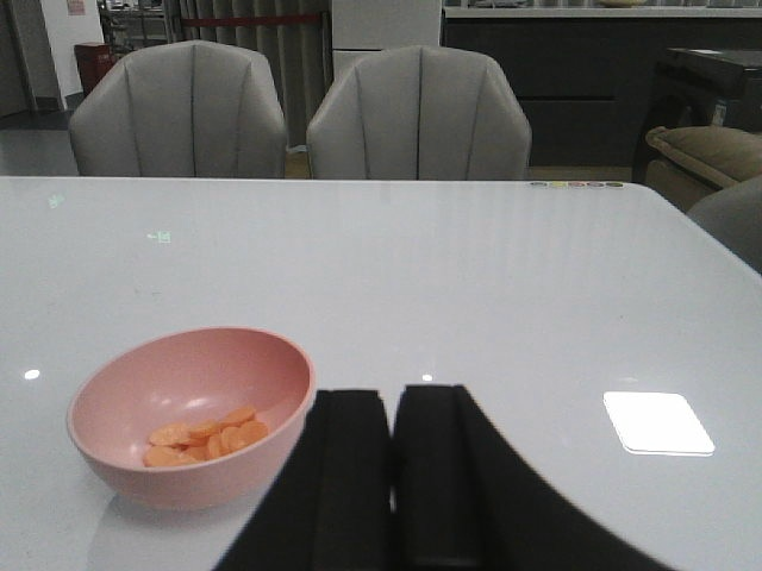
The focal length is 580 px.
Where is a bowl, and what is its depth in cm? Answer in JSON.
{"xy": [192, 377], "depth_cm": 38.8}
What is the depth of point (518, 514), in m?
0.072
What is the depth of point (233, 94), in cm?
133.3
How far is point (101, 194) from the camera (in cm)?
85.4
